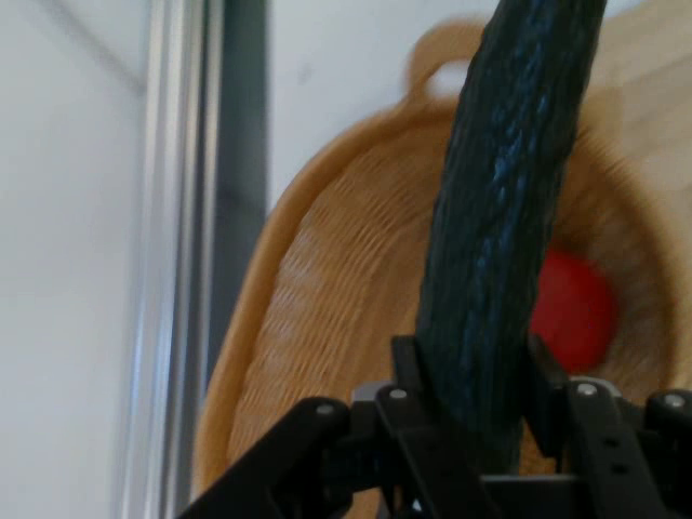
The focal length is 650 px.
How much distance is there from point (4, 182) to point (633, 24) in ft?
1.653

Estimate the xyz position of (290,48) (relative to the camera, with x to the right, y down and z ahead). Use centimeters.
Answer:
(-4.8, -18.1, 56.2)

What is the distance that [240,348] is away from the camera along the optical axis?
1.460 ft

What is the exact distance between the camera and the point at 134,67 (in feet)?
2.255

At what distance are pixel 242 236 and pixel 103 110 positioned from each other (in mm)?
205

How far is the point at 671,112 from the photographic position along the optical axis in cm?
38.0

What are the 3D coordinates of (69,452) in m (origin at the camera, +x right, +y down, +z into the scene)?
(-0.255, 0.179, 0.609)

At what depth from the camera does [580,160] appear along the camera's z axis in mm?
360

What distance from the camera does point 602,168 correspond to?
350mm

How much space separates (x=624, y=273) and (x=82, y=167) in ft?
1.643

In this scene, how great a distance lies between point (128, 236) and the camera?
67.6 centimetres

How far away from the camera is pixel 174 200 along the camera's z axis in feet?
2.199

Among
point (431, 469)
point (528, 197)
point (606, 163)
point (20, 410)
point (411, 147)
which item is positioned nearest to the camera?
point (431, 469)

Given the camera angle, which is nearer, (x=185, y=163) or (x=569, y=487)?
(x=569, y=487)

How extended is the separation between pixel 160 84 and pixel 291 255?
12.81 inches

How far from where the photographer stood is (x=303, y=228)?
445 millimetres

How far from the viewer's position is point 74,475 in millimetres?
613

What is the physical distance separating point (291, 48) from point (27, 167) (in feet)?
0.845

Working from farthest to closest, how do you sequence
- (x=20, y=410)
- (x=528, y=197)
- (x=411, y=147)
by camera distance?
(x=20, y=410) > (x=411, y=147) > (x=528, y=197)

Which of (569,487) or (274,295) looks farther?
(274,295)

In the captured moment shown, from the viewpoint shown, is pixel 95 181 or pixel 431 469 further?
pixel 95 181

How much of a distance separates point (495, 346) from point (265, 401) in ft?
1.052

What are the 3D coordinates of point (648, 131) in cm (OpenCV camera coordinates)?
(17.6, -7.5, 38.6)
